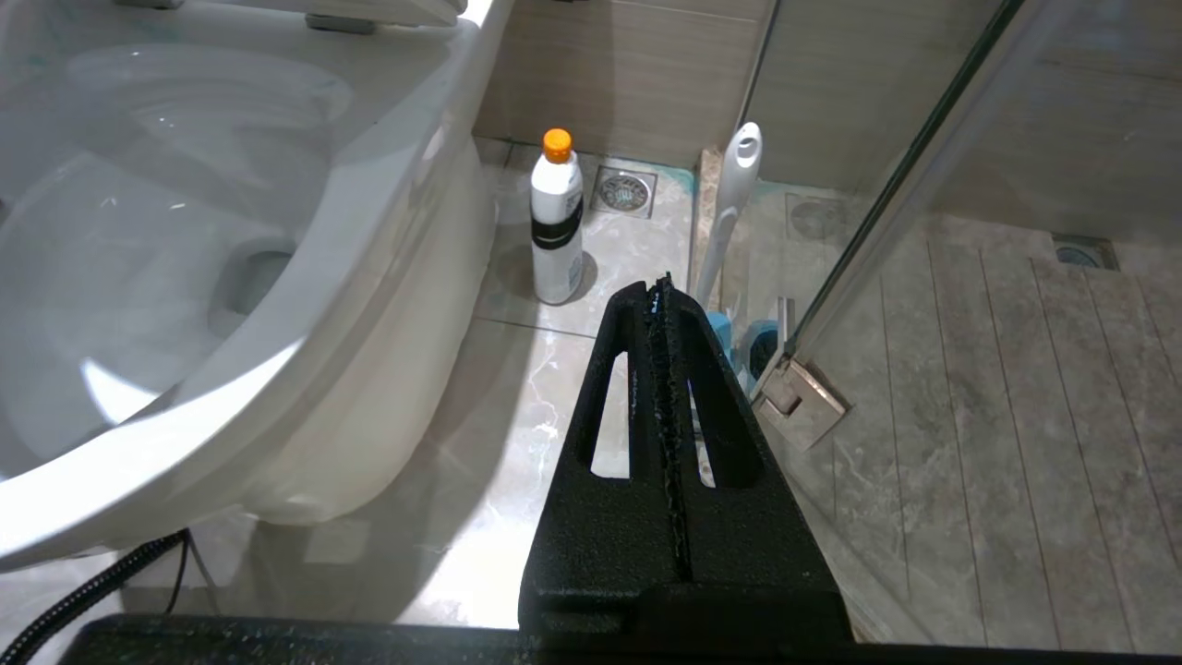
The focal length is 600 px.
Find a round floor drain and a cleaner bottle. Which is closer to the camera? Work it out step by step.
Round floor drain: at (621, 190), depth ≈ 95.9 cm
Cleaner bottle: at (556, 181), depth ≈ 66.4 cm
Compare the depths: 66.4 < 95.9
Closer: cleaner bottle
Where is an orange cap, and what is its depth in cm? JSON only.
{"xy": [556, 141], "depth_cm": 64.2}
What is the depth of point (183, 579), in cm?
64.1
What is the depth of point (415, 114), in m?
0.461
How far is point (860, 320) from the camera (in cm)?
37.5
